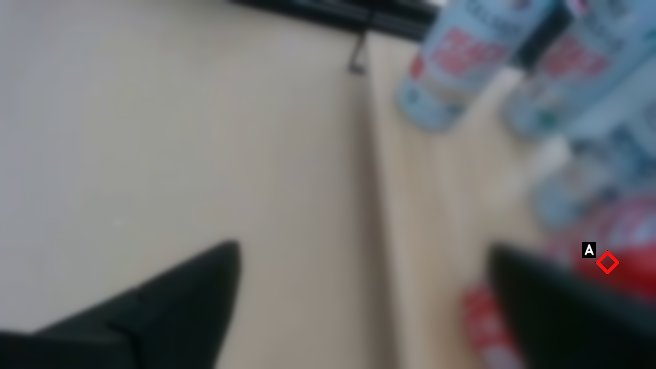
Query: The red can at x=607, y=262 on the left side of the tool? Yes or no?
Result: no
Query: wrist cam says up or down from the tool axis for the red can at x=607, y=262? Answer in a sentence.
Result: That's a move down.
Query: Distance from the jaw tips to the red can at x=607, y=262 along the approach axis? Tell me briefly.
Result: Roughly 2.8 cm.
